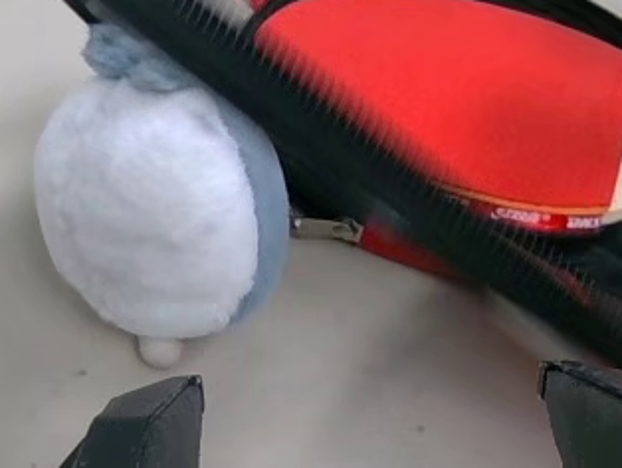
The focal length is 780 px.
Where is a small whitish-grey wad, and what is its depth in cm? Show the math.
Position in the image: (151, 215)
Opposite edges: (61, 104), (260, 303)
Size in the image = √((260 - 61)² + (303 - 104)²) = 281 px
Physical size ≈ 7.3 cm
Distance = focal length × physical size / size in the image = 780 × 7.3 / 281 = 20.3 cm
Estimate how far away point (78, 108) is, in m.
0.194
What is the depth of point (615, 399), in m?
0.085
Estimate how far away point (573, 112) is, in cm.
26.4
